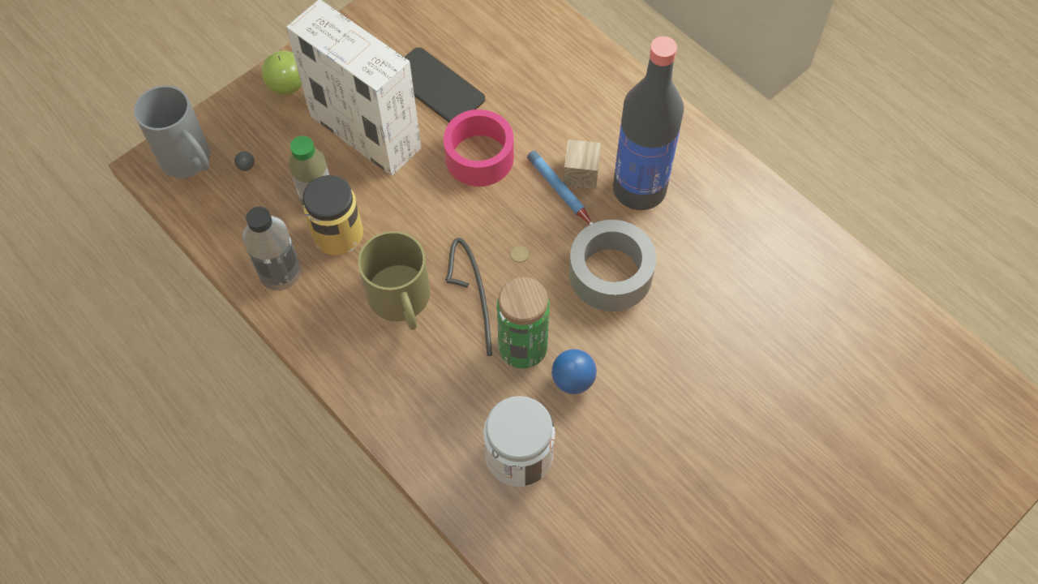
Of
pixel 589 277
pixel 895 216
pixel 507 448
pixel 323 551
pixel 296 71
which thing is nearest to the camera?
pixel 507 448

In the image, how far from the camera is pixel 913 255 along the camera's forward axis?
2462 mm

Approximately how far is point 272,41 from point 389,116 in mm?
1369

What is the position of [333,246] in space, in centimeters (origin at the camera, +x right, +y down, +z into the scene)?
(-24.7, -6.0, 151.3)

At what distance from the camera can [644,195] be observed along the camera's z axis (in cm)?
153.8

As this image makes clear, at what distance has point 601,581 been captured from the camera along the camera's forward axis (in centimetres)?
133.5

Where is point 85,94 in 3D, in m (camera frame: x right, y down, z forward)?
(-1.017, -0.464, 2.666)

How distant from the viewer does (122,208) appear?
252.0 cm

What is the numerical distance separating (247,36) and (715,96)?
1131 mm

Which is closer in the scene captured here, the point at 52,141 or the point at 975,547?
the point at 975,547

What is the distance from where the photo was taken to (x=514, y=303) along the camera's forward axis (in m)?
1.35

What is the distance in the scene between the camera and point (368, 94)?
1.45m

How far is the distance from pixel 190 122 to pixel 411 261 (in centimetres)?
35.2

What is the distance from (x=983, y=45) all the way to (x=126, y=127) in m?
2.04

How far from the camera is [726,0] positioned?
2.54 meters

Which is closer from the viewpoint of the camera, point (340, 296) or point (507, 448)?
point (507, 448)

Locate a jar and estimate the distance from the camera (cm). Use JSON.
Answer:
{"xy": [332, 215], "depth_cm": 145.0}

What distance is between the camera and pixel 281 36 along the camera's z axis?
274.4 centimetres
